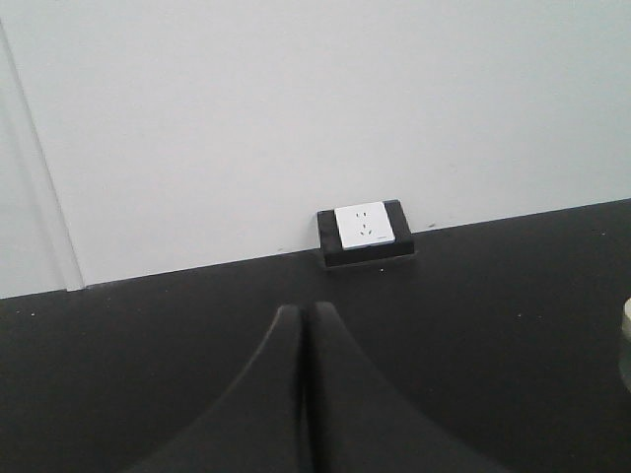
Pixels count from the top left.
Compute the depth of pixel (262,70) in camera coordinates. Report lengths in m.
That's 0.755 m.
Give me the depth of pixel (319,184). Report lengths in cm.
Looks like 82.1 cm.
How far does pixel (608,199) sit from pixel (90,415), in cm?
Roughly 87.7 cm in a straight line.
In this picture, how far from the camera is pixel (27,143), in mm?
The camera is 757 mm from pixel (27,143).
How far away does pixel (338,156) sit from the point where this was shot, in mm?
Looks like 808 mm.
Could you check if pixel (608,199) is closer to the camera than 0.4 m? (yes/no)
No
